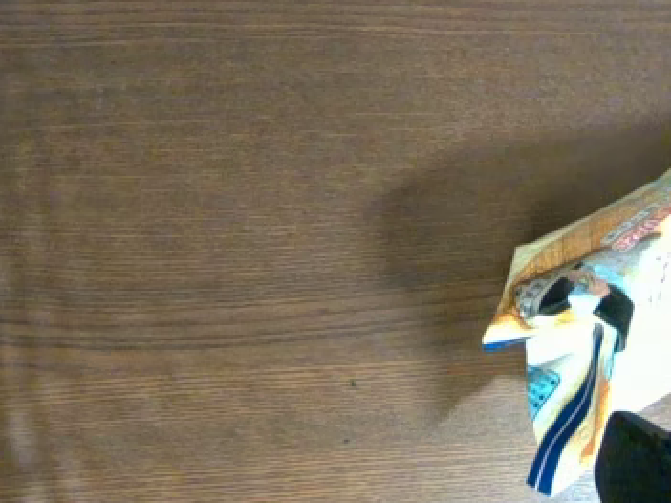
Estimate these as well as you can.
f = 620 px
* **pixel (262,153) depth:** 13.0 in
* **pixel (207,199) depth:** 12.7 in
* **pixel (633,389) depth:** 12.7 in
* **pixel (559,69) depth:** 14.1 in
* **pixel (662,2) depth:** 14.6 in
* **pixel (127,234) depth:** 12.4 in
